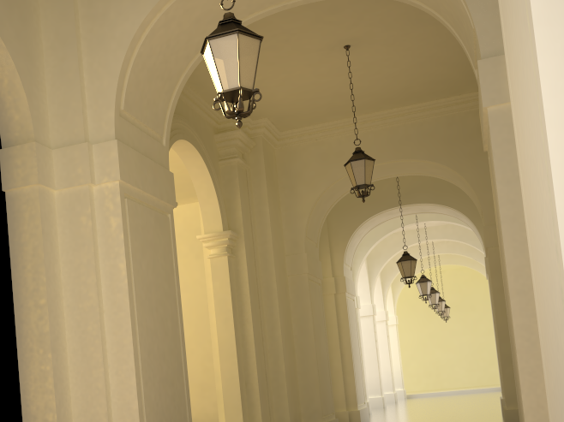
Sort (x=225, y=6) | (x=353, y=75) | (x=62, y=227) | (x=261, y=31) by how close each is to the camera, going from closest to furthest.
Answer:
(x=62, y=227) → (x=225, y=6) → (x=261, y=31) → (x=353, y=75)

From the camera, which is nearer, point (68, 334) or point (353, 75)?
point (68, 334)

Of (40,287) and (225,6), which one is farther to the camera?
(225,6)

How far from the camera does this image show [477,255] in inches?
1260

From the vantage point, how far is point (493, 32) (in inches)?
278

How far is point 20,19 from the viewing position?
7850 mm

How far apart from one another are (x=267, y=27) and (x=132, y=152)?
4.36 meters

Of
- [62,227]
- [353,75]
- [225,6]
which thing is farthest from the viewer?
[353,75]

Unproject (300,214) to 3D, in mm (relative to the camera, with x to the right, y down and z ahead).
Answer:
(381, 89, 16104)

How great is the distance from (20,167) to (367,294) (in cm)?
2246

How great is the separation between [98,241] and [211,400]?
1368 centimetres

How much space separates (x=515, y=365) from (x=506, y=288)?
731 millimetres

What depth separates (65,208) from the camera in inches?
306

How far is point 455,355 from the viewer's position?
4028cm

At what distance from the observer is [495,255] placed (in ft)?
49.0

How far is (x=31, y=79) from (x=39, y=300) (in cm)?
228

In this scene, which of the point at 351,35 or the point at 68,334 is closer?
the point at 68,334

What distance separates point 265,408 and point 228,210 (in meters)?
3.90

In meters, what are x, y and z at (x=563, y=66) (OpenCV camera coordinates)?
(0.82, -0.41, 2.36)

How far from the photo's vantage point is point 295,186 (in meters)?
16.3

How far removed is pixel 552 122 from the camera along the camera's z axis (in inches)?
91.9

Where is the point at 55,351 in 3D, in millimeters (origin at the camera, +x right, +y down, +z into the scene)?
(-2261, 1383, 7250)

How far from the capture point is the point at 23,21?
7.90 m
